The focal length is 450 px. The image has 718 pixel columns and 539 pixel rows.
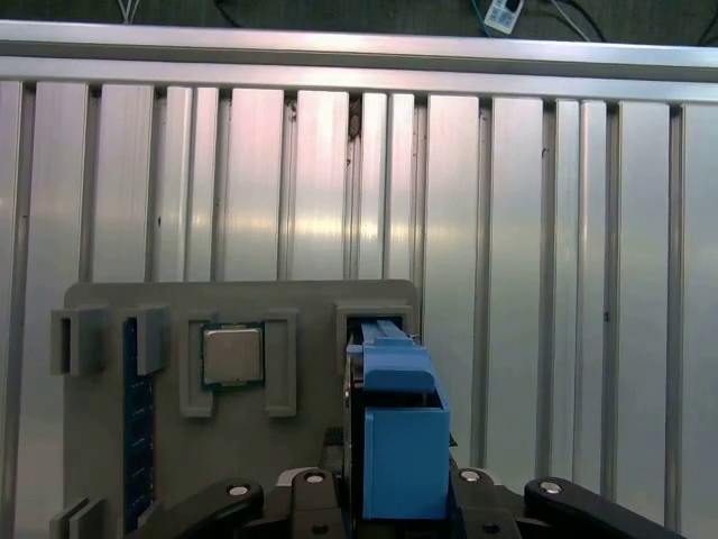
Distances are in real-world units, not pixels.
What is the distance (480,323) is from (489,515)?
18.5 cm

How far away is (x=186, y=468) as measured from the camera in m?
0.254

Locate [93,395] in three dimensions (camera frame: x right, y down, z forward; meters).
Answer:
(-0.152, 0.070, 0.255)

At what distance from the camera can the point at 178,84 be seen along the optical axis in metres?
0.273

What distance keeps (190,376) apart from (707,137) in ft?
1.130

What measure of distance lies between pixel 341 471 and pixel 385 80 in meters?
0.229

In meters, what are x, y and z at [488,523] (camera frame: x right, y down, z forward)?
(0.027, 0.051, 0.090)

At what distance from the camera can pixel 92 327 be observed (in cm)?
24.6

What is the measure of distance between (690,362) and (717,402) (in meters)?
0.029

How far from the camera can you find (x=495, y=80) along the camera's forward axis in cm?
27.3

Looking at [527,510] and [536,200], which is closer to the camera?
[527,510]

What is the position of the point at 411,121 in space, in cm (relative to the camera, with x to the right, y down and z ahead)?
(3.3, -9.3, 27.2)

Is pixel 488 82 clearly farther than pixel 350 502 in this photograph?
Yes

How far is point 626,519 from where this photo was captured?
0.096 metres

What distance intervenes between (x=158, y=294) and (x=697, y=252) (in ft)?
1.072

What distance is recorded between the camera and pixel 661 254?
27.3 cm

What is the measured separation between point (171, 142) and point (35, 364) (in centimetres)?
15.6

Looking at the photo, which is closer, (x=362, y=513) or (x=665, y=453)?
(x=362, y=513)

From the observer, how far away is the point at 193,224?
0.882ft

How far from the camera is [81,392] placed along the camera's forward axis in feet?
0.839

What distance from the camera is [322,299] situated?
0.848 feet
